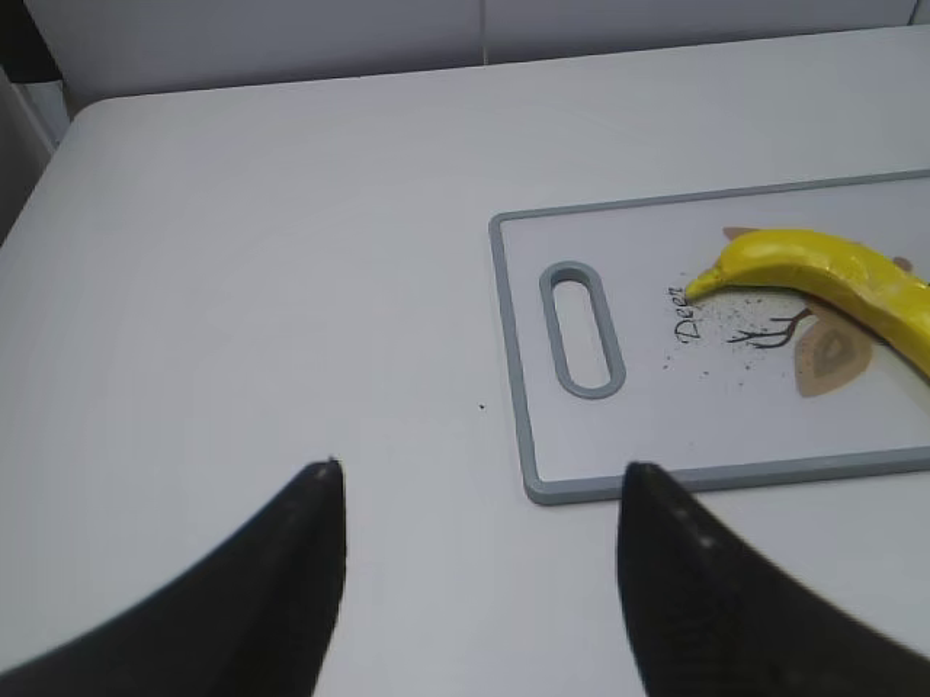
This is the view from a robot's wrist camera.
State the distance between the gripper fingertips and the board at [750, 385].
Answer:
Close to 12.0 in.
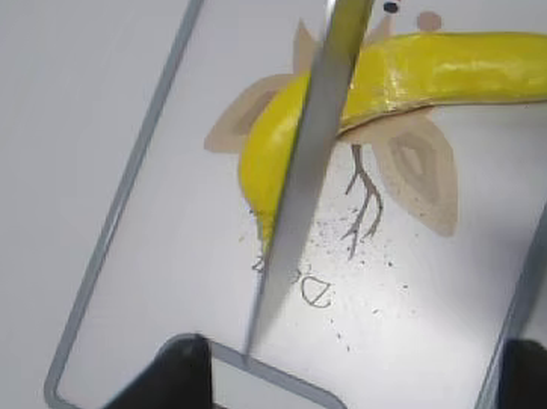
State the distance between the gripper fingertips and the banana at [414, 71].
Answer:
Close to 9.0 in.
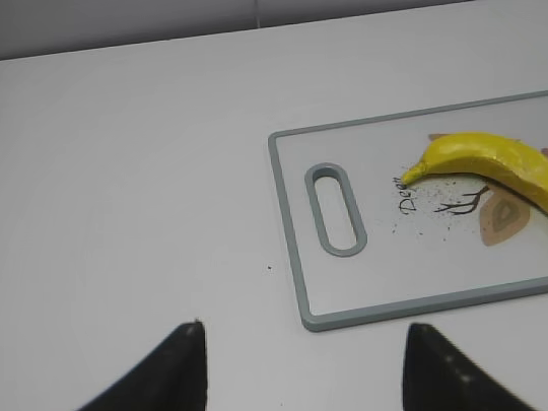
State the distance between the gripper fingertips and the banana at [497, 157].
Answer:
Close to 13.6 in.
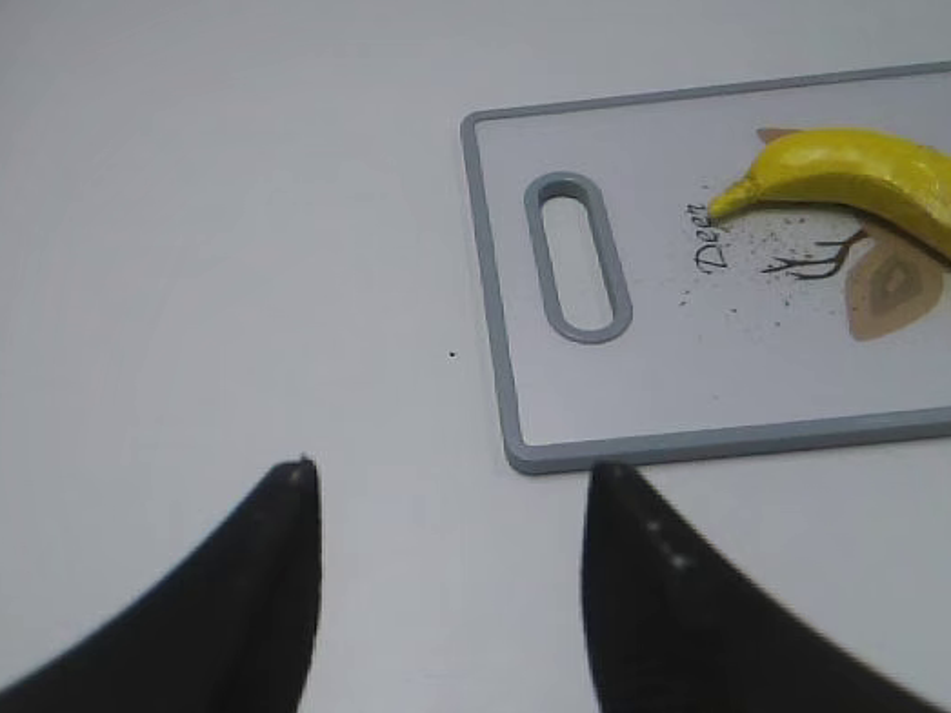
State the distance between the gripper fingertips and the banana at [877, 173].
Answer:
Close to 13.8 in.
